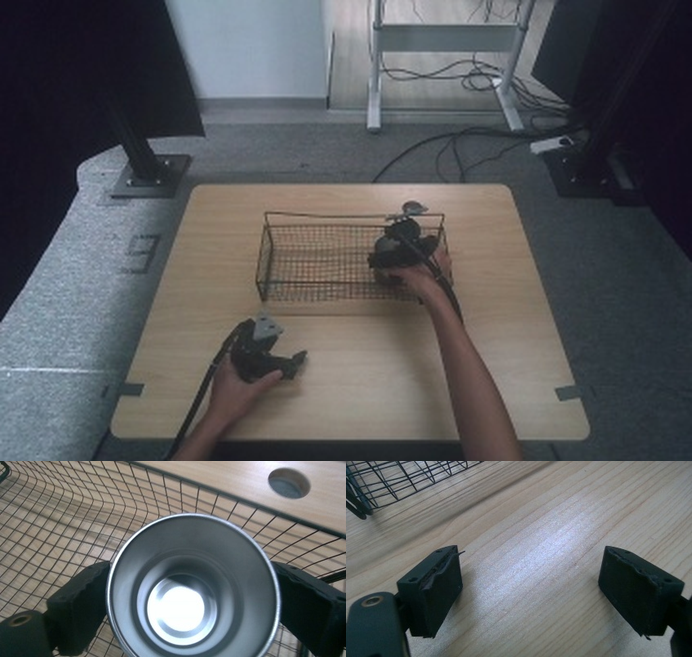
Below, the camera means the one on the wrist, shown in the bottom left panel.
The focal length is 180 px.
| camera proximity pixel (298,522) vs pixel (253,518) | Pixel (298,522). |
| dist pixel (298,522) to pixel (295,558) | 92mm. |
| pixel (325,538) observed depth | 187mm. |
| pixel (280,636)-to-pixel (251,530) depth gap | 41mm. |
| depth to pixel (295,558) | 180mm. |
